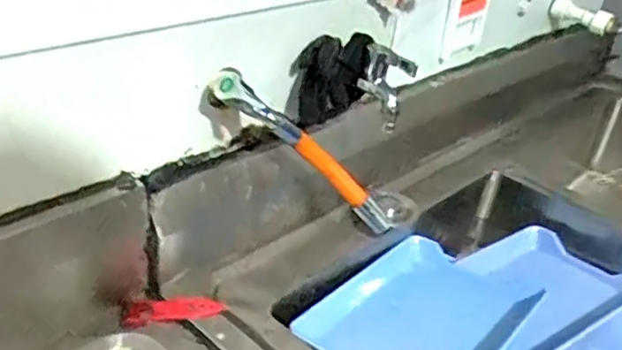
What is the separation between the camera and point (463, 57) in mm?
995

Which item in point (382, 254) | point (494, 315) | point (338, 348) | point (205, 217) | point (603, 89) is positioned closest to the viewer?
point (205, 217)

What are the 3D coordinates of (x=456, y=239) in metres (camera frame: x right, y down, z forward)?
(0.246, 0.108, 1.075)

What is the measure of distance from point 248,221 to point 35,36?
1.475 ft

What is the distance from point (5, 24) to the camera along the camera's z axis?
917 millimetres

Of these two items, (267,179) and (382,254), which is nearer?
(267,179)

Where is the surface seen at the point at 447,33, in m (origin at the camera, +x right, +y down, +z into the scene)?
(0.201, -0.208, 0.934)

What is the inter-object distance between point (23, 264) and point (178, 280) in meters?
0.197

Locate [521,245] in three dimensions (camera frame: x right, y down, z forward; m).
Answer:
(0.313, 0.104, 0.946)

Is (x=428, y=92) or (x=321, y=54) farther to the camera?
(x=428, y=92)

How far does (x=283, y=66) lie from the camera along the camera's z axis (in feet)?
2.507

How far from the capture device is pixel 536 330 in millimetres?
937

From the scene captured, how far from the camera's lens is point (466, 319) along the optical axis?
956 mm

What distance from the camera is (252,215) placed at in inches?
28.69

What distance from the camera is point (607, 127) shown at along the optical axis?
4.746 feet

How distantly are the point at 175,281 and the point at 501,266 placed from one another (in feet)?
1.619

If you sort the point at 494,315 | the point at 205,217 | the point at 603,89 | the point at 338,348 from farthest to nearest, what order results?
the point at 603,89 > the point at 338,348 > the point at 494,315 > the point at 205,217

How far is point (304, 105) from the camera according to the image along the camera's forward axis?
0.741 meters

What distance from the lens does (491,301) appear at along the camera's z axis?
0.919 m

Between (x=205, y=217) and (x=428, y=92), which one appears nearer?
(x=205, y=217)

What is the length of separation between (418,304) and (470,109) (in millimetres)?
338

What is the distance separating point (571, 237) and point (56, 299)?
2.357ft

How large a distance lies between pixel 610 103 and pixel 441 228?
558mm
